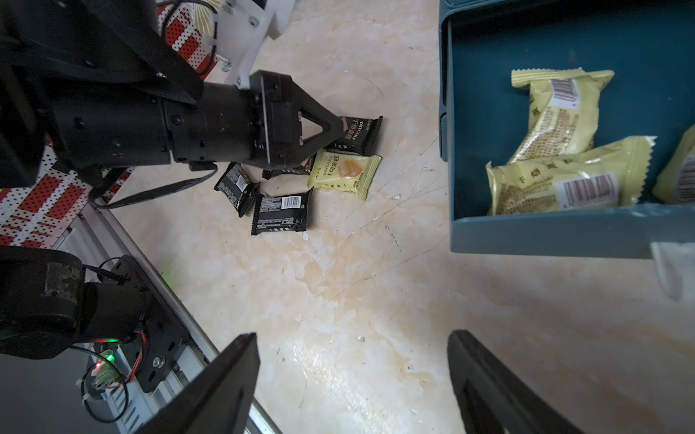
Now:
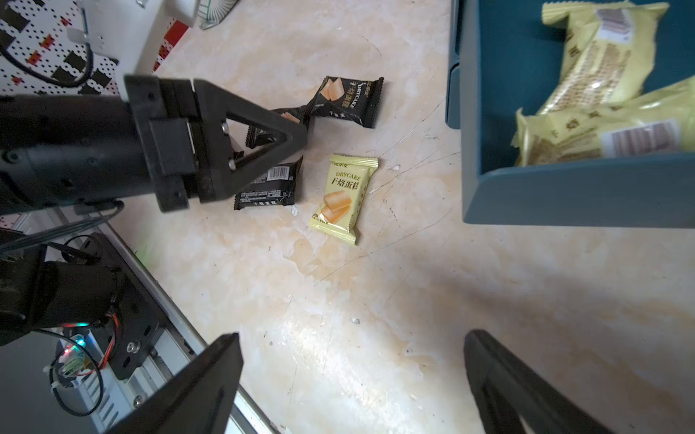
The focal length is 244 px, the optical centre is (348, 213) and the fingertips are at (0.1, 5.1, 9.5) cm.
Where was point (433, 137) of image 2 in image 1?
[430, 169]
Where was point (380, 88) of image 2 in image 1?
[379, 126]
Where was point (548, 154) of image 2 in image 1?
[515, 197]
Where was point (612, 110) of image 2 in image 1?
[565, 162]
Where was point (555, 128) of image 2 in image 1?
[522, 174]
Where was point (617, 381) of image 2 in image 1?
[602, 397]
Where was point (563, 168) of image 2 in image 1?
[521, 217]
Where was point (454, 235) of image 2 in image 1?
[449, 259]
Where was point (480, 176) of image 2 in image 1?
[452, 222]
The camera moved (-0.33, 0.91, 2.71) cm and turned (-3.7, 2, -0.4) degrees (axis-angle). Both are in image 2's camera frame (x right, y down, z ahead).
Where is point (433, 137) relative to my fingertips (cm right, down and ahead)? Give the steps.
Match in image 1: (430, 169)
Lens distortion: small, but non-square pixels can throw off triangulation
Estimated depth ≈ 24.9 cm
Right of the camera ≈ 8.6 cm
Down from the camera ≈ -7.3 cm
From the fingertips = (right, down, depth) - fingertips = (8.6, -7.3, 24.9) - (0.1, 5.1, 9.5) = (8.5, -12.4, 15.4) cm
Between the fingers? no
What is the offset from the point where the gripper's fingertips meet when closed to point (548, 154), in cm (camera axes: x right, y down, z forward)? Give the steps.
Match in image 1: (515, 197)
Lens distortion: small
Without the rotation = (515, 197) rotated by (3.7, -2, 0.4) degrees = (504, 183)
Shift in x = 504 - 548 = -44 px
Pixels from centre = 504 - 348 = 156 px
Depth = (focal length × move right - pixels from centre × move ahead) / shift = (244 × (-0.33) - 156 × 2.71) / (-44) = (-80.52 - 422.76) / (-44) = -503.28 / (-44) = 11.4 cm
Right of the camera ≈ 9.3 cm
Down from the camera ≈ -2.6 cm
From the fingertips = (right, down, depth) - fingertips = (9.3, -2.6, 11.4) - (0.1, 5.1, 9.5) = (9.2, -7.7, 1.9) cm
Between the fingers? no
